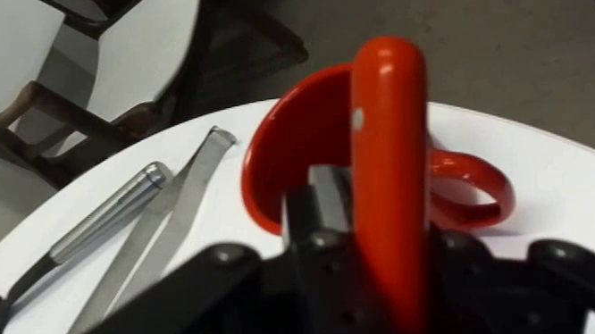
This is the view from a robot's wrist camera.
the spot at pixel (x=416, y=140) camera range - 12.1 cm
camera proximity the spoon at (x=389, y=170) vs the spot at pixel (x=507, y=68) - the spoon at (x=389, y=170)
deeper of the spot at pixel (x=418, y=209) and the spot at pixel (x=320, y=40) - the spot at pixel (x=320, y=40)
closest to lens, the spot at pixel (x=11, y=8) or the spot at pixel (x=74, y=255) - the spot at pixel (x=74, y=255)
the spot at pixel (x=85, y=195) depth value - 58.3 cm
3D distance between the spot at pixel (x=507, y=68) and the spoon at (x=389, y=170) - 132.6 cm
